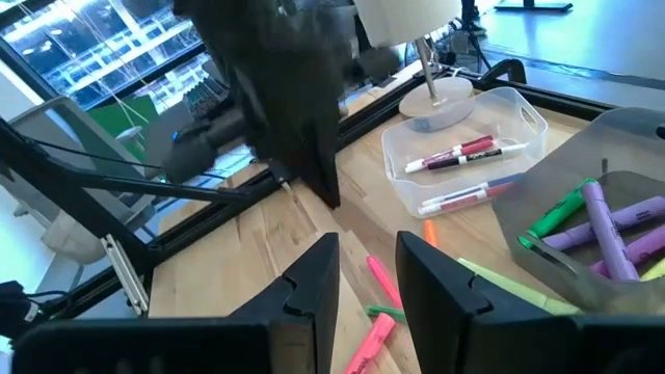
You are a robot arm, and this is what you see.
Q: Calling sorted(objects, key=lambda o: o.y) on pixel coordinates with y pointing down, which is last, the glossy pink plastic marker at (379, 271) or the green marker at (572, 203)?
A: The glossy pink plastic marker.
Q: Looking through the camera, which side of the glossy pink plastic marker at (379, 271) does the purple marker at (621, 270) sit on, right or left?
A: Right.
Q: If a photographer sorted just the purple marker at (621, 270) and the glossy pink plastic marker at (379, 271) into near and far layers, would the purple marker at (621, 270) go in the background or the foreground?
A: The foreground.
Q: If the camera were focused on the glossy pink plastic marker at (379, 271), would switching to the purple marker at (621, 270) mean focusing farther away?
A: No.
Q: If the image were rotated by 180 degrees, would the glossy pink plastic marker at (379, 271) lie to the left or right of the green marker at (572, 203)?
A: Right.
Q: From the camera's view, does the green marker at (572, 203) add to the count of things on the gripper's right side?
A: Yes.
